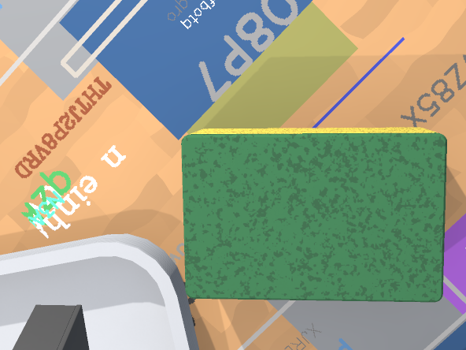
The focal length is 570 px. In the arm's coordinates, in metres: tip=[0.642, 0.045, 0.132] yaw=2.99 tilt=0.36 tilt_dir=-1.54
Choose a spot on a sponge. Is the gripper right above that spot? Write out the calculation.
Sponge: at (315, 214)
Where the gripper would land: (306, 220)
Offset right in the image ≈ 0.004 m
Offset up in the image ≈ 0.003 m
Image right, in the arm's axes = (cos(yaw), sin(yaw)) = (cos(2.99), sin(2.99)) = (-0.989, 0.151)
Image up, in the arm's axes = (-sin(yaw), cos(yaw)) = (-0.151, -0.989)
Move = offset right × image right + offset up × image up = 0.004 × (-0.989, 0.151) + 0.003 × (-0.151, -0.989) = (-0.004, -0.002) m
Target = tip + move = (0.642, 0.045) + (-0.004, -0.002) = (0.638, 0.043) m
Length of the move = √((-0.004)² + (-0.002)²) = 0.004 m
Lined up (within 0.02 m)? 0.004 < 0.02, so yes
